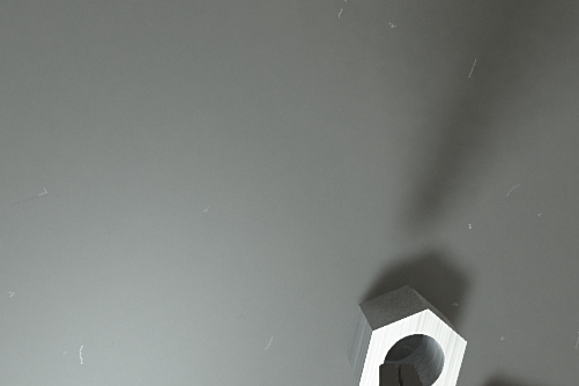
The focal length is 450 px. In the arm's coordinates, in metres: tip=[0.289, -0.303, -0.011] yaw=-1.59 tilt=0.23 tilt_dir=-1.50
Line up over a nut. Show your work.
Nut: pixel (400, 321)
Going straight down, the gripper lands at: (377, 335)
Gap right in the image: about 0.009 m
Gap up in the image: about 0.004 m
Image right, in the arm's axes = (cos(yaw), sin(yaw)) = (cos(-1.59), sin(-1.59)) = (-0.019, -1.000)
Image up, in the arm's axes = (-sin(yaw), cos(yaw)) = (1.000, -0.019)
Move = gap right * image right + gap up * image up = 0.009 * (-0.019, -1.000) + 0.004 * (1.000, -0.019) = (0.004, -0.009) m
Target = tip + move = (0.289, -0.303) + (0.004, -0.009) = (0.293, -0.312) m
Length of the move = sqrt(0.004^2 + (-0.009)^2) = 0.010 m
Lined up before the move (within 0.02 m)? 0.010 < 0.02, so yes
